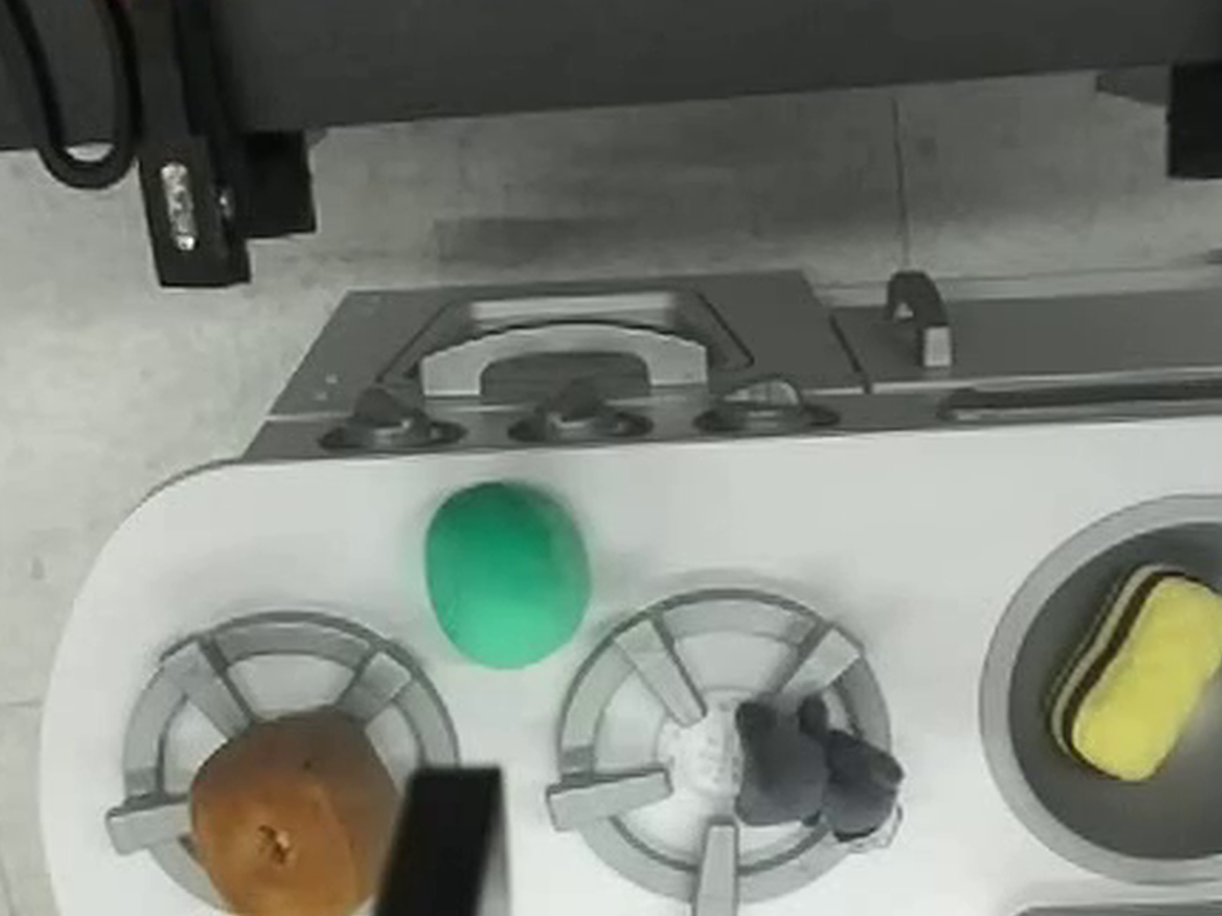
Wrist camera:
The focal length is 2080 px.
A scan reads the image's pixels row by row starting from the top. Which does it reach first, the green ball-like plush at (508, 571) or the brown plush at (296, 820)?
The green ball-like plush.
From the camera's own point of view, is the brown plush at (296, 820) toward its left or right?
Left.
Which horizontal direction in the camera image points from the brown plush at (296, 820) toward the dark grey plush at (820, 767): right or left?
Right.
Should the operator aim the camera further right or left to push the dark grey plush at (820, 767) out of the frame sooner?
Left.
